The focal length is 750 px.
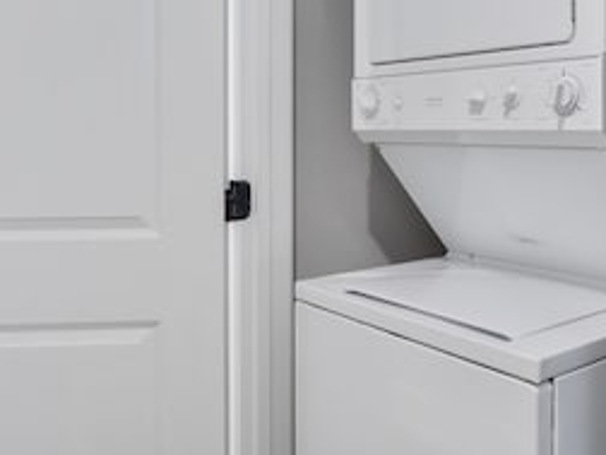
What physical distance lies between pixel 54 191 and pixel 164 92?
32 centimetres

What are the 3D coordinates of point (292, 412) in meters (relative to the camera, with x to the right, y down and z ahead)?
(-0.01, 0.45, 1.99)

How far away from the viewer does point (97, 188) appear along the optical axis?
1.83m

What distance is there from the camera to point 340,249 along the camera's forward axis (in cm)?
203

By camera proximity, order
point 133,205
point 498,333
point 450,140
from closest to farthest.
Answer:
point 498,333 < point 450,140 < point 133,205

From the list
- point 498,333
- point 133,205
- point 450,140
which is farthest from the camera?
point 133,205

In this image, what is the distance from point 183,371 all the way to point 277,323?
230mm

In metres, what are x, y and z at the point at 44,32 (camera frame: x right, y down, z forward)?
(-0.55, -0.44, 1.78)

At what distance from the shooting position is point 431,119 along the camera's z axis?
1.53 metres

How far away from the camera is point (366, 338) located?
154 cm

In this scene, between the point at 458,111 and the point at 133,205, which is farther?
the point at 133,205

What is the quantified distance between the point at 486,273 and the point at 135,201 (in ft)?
2.71

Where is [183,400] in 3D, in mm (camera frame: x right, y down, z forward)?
(-253, 391, 1909)

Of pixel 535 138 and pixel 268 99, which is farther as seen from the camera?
pixel 268 99

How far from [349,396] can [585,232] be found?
1.94 ft

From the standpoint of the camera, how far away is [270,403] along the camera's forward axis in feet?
6.40

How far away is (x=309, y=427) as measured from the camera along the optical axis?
5.90 feet

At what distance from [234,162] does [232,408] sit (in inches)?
23.0

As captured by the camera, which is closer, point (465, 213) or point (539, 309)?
point (539, 309)

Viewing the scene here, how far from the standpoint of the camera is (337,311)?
5.36 feet

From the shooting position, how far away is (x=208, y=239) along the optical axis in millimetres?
1853

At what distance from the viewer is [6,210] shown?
1847 mm

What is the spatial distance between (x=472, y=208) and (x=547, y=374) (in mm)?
642
